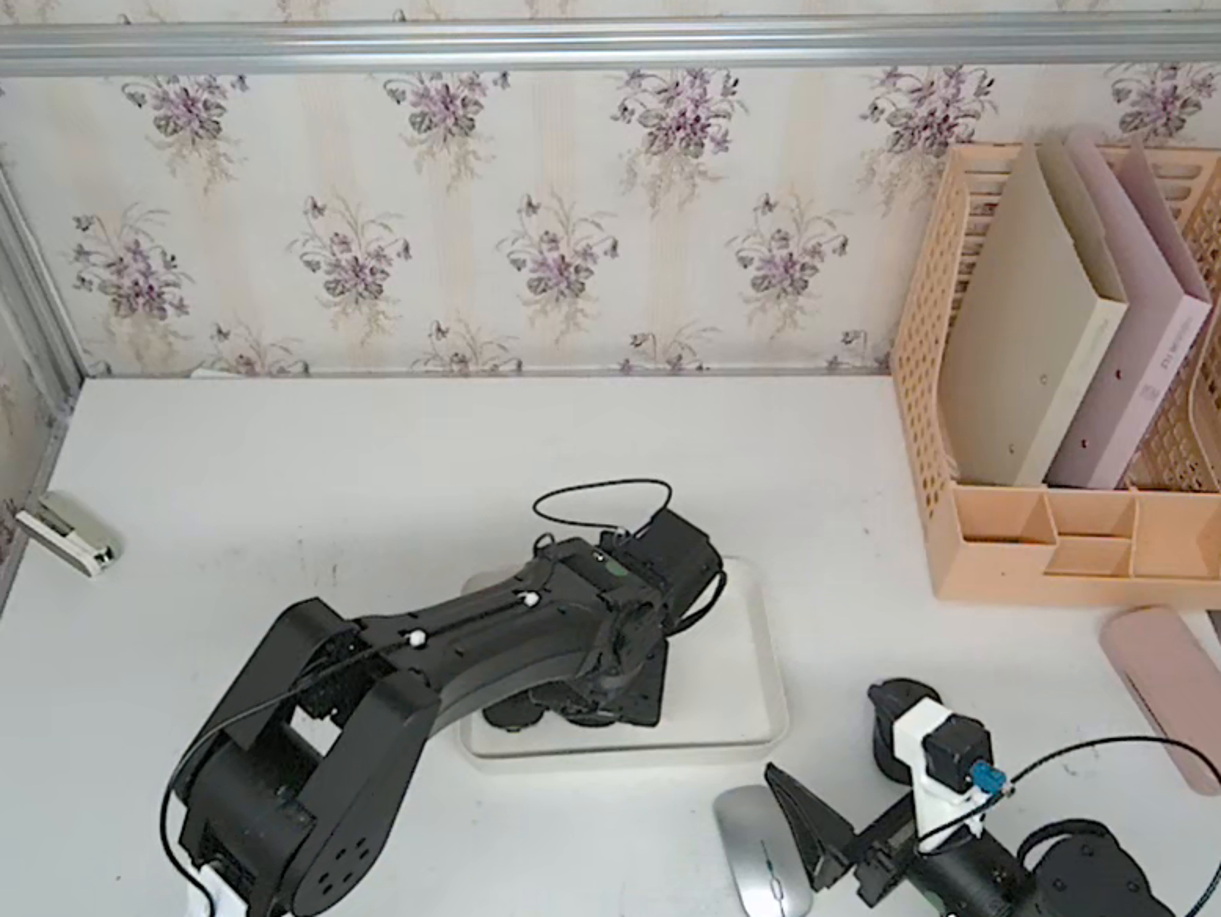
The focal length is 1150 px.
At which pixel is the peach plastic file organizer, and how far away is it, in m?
(1218, 504), 1.015 m
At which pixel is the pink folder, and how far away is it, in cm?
(1162, 322), 88.2 cm
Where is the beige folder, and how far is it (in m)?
(1030, 319), 1.018 m
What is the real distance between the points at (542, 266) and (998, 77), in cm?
46.3
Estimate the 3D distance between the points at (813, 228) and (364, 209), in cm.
44.8
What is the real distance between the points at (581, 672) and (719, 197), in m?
0.594
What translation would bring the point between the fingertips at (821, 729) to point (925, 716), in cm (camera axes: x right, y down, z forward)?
3.8, -2.9, -10.3
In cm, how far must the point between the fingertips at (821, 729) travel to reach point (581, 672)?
18.1
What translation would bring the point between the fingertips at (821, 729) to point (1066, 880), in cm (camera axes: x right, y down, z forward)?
9.5, 4.5, -16.1
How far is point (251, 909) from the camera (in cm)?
54.8
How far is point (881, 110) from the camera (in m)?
1.060
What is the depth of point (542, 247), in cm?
116.0
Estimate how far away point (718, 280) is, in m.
1.196
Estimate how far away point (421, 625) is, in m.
0.601
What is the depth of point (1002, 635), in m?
1.021
